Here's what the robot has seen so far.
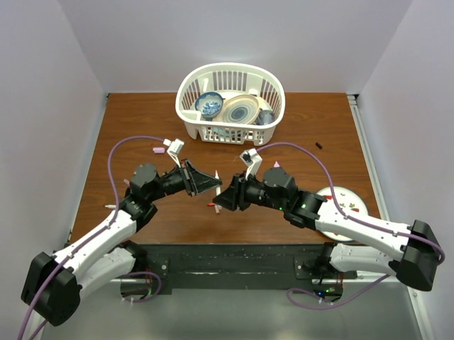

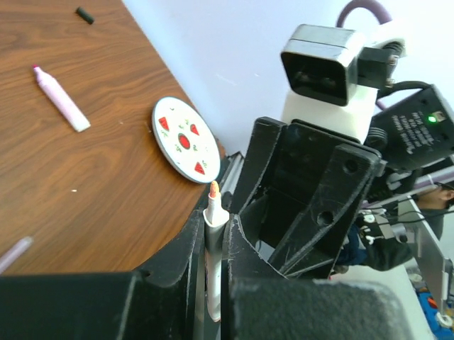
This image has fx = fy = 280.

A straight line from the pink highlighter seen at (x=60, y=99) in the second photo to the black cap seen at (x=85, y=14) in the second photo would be 0.23 m long.
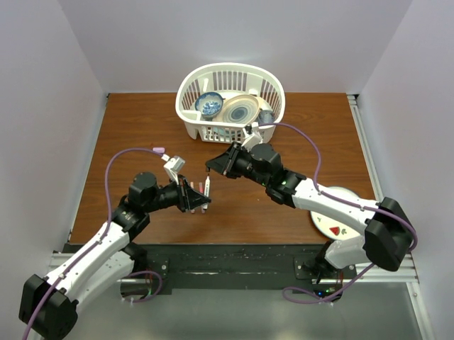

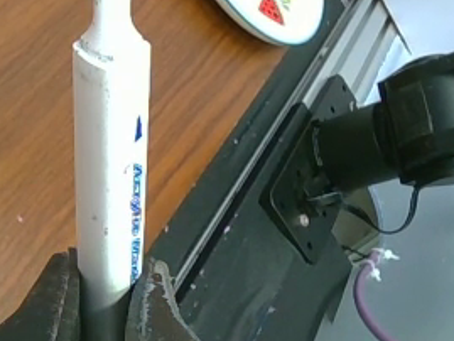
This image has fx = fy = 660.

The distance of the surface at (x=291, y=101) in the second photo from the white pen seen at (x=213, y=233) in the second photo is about 0.12 m.
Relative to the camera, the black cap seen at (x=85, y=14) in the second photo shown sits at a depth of 0.50 m.
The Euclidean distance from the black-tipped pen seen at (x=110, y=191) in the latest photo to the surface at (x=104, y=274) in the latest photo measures 0.02 m.
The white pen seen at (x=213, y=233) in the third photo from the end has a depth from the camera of 0.13 m.
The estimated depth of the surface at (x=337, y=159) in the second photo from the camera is 0.16 m.
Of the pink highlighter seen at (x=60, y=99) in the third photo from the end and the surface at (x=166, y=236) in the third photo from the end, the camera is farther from the surface at (x=166, y=236) in the third photo from the end.
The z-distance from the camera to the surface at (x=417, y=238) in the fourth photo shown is 0.68 m.
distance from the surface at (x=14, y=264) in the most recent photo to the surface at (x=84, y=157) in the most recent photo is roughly 0.23 m
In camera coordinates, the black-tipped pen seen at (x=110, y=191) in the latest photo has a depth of 0.11 m.
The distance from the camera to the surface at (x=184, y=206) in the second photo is 0.53 m.
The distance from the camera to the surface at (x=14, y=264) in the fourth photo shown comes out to 0.32 m.
